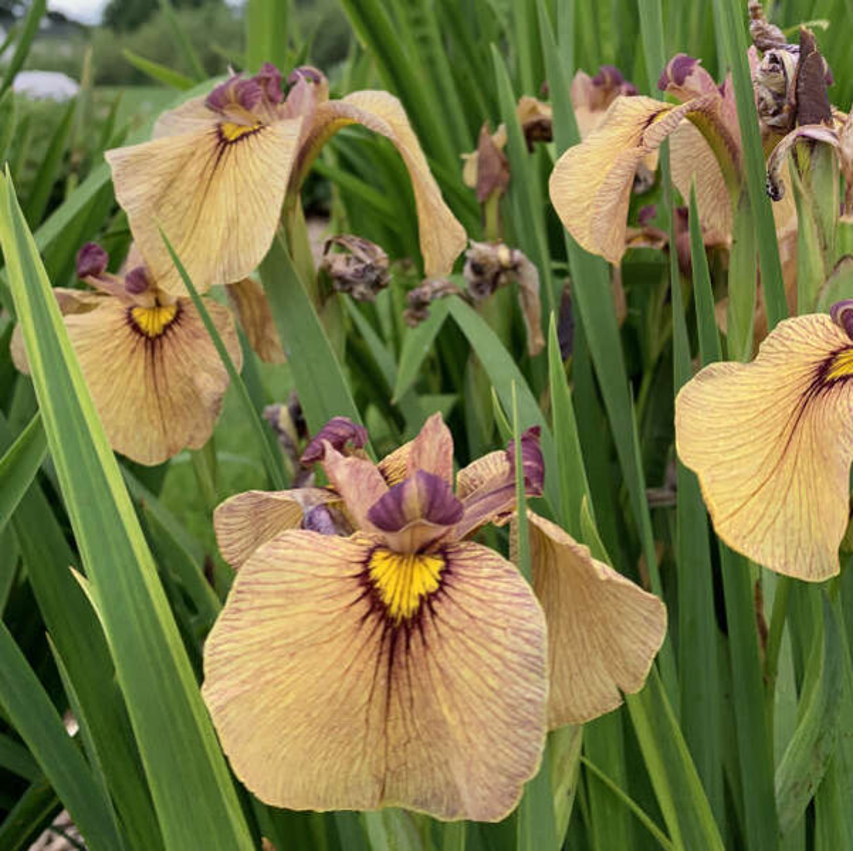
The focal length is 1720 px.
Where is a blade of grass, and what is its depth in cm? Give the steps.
Location: (237, 382)
Edges: (161, 231), (285, 487)
Size in pixels = √((285 - 161)² + (487 - 231)²) = 284 px
Actual size ≈ 8.3 cm
Distance = focal length · actual size / size in pixels = 1720 · 8.3 / 284 = 50.3 cm
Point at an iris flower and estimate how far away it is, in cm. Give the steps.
Location: (412, 631)
Edges: (207, 644), (663, 619)
Size in pixels = √((663 - 207)² + (644 - 619)²) = 457 px
Actual size ≈ 10.0 cm
Distance = focal length · actual size / size in pixels = 1720 · 10.0 / 457 = 37.6 cm
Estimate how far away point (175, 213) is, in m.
0.556
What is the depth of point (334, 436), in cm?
43.7
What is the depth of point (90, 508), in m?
0.402
